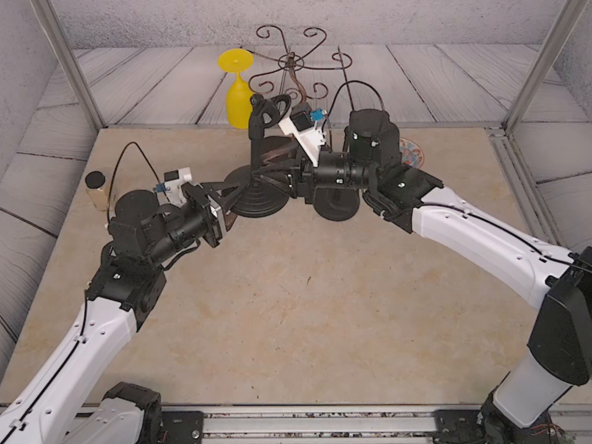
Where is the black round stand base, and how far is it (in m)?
(340, 204), 1.064 m
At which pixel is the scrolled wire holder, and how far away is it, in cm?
(296, 64), 92.1 cm
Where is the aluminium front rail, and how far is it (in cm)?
(172, 438), 73.9 cm
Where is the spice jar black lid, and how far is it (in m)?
(95, 179), 0.992 m
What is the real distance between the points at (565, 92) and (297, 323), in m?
0.826
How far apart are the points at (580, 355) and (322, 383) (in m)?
0.482
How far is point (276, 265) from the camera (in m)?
0.962
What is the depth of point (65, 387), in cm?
45.1
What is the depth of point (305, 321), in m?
0.882
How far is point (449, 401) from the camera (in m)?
0.785
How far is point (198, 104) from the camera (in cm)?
121.8
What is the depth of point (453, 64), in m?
1.127
